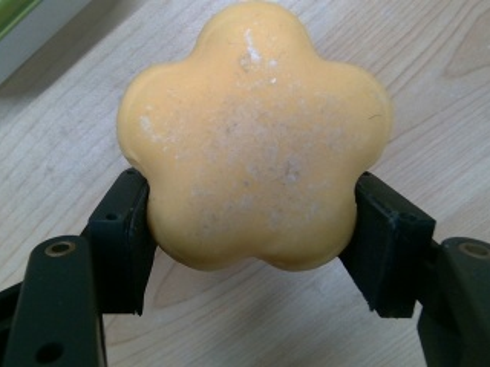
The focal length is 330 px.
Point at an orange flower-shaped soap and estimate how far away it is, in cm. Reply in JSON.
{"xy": [256, 121], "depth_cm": 7.0}
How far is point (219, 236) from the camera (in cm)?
7.3
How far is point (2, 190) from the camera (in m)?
0.14
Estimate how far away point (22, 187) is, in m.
0.13
